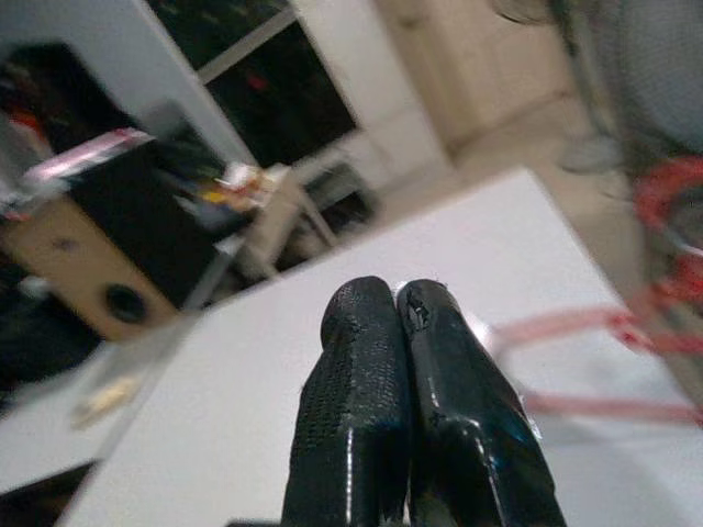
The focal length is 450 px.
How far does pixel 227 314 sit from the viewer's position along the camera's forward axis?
0.84m

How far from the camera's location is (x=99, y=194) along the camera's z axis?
857mm

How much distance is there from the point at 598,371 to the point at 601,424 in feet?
0.16

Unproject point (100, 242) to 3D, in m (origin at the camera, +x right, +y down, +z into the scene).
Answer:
(-0.489, -0.046, 0.851)

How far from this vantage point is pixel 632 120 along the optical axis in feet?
2.90

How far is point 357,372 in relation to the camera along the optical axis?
0.207ft

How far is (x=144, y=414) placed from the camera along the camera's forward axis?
71.4 cm

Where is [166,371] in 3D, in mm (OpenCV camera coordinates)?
(-334, 190, 788)

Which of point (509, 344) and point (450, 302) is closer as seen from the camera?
point (450, 302)

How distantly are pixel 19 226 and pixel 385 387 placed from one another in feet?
3.38

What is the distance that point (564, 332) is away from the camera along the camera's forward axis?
1.320ft

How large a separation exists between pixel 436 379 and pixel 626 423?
1.062 feet

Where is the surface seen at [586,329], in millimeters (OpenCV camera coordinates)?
(208, 57, 391)

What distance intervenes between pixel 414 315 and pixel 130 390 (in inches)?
33.50

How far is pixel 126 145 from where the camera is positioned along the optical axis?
3.141ft

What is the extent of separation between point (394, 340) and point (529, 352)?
37.5 cm

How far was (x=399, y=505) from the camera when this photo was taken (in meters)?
0.06

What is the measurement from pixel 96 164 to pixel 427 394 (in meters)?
1.00

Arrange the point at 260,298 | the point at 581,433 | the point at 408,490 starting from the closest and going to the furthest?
the point at 408,490
the point at 581,433
the point at 260,298

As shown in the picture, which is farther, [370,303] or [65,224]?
[65,224]

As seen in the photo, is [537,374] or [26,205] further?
[26,205]

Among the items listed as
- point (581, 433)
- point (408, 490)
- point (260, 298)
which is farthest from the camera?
point (260, 298)

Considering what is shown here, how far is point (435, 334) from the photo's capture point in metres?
0.07
